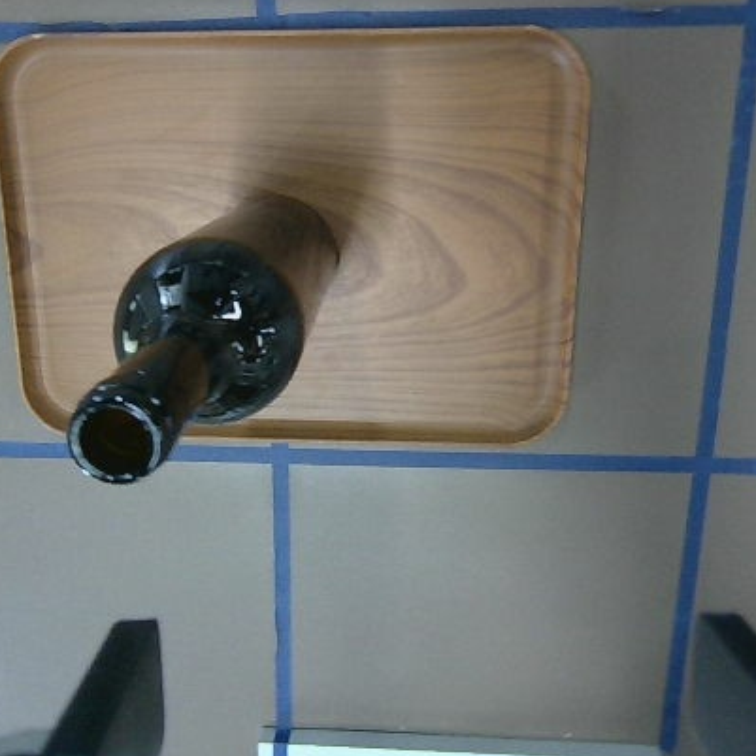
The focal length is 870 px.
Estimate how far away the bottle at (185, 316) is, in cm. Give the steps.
True span ≈ 6.9 cm
Edges: (151, 258), (244, 416)
Span in pixels = √((244 - 151)² + (416 - 258)²) = 183 px
Depth = focal length · true span / span in pixels = 870 · 6.9 / 183 = 32.8 cm
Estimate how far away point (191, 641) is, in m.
0.561
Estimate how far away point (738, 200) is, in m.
0.458
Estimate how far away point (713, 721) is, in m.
0.137
